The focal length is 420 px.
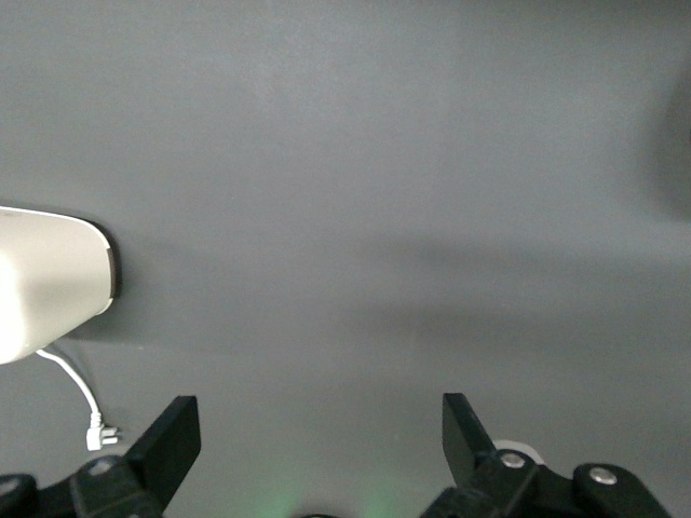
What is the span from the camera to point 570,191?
49.4 cm

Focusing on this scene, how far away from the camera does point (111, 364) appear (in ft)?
1.97

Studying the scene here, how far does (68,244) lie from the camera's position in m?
0.47

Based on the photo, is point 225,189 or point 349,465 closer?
point 225,189

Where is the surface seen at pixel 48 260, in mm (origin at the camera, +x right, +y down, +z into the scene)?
(-317, -3, 437)

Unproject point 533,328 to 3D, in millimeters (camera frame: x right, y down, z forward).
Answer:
(242, 85, 545)

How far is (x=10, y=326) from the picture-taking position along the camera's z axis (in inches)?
15.94

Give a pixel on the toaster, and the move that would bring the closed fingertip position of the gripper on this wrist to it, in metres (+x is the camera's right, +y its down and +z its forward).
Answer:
(49, 283), offset (-0.301, -0.042, 0.267)

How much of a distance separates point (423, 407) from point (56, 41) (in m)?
0.65

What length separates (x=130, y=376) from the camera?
0.61 m

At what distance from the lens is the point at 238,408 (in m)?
0.61

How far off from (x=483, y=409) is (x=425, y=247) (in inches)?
9.84

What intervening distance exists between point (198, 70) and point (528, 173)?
15.90 inches

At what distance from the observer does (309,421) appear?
1.996ft

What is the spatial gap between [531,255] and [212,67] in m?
0.44

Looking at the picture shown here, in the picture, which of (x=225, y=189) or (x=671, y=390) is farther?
(x=671, y=390)

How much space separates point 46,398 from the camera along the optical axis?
24.68 inches

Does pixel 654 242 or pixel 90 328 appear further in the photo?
pixel 90 328
